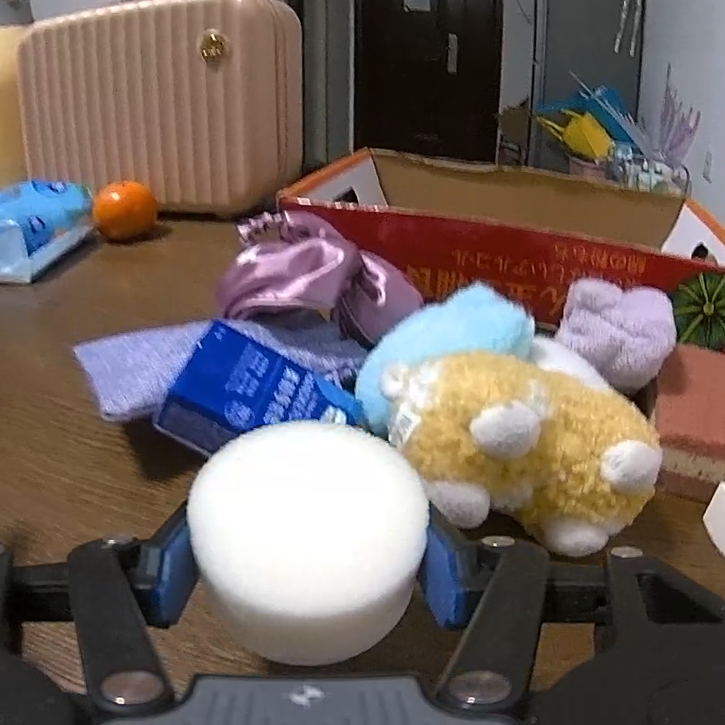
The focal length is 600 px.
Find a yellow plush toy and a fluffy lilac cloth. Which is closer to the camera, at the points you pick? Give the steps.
Yellow plush toy: pixel (552, 448), depth ~ 17.9 cm
Fluffy lilac cloth: pixel (618, 329), depth ~ 24.4 cm
Comparison: 17.9 < 24.4
Closer: yellow plush toy
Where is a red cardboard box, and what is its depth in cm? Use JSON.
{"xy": [526, 232], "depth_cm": 33.1}
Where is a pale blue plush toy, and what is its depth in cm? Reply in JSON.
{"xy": [477, 319], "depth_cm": 24.0}
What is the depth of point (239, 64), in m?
0.49
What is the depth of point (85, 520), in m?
0.23
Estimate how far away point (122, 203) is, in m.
0.52
